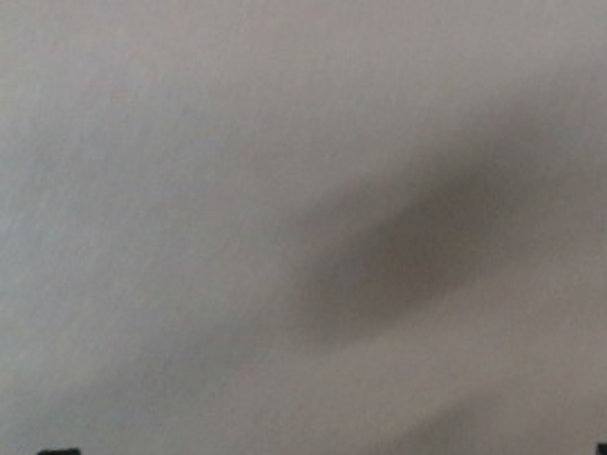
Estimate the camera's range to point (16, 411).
23.0 centimeters.
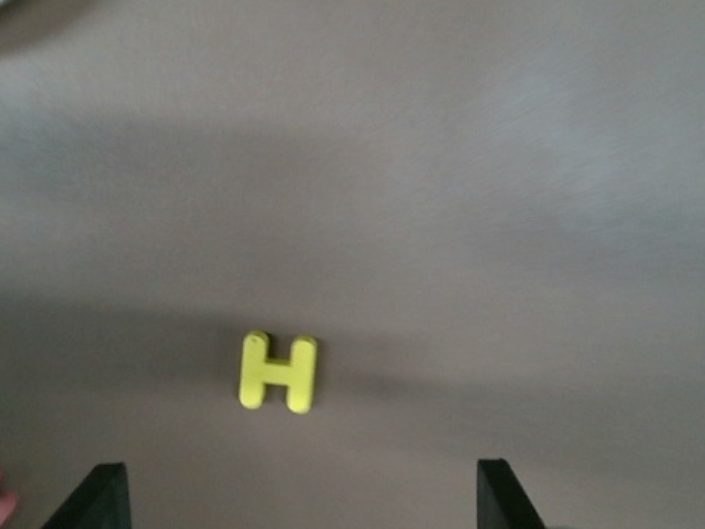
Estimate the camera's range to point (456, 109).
23.7 centimeters.
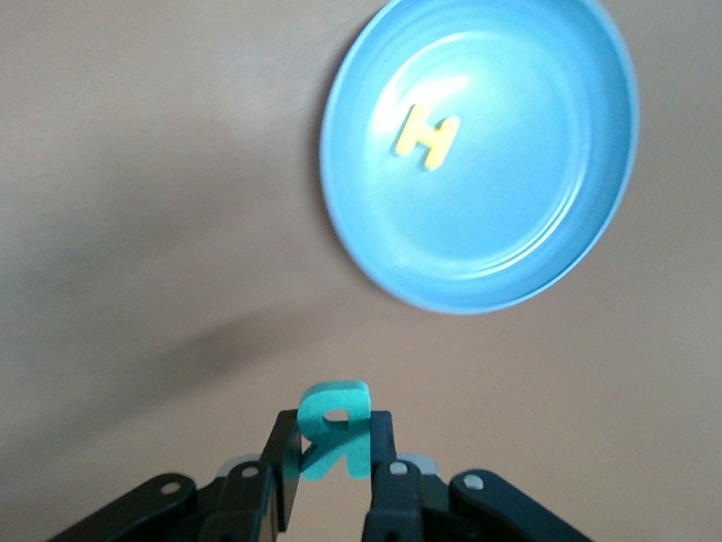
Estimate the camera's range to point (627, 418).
37.7 centimeters.
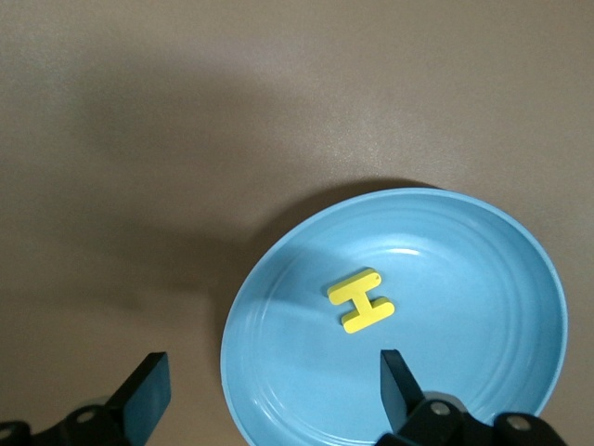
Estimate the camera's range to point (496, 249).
20.3 centimeters.
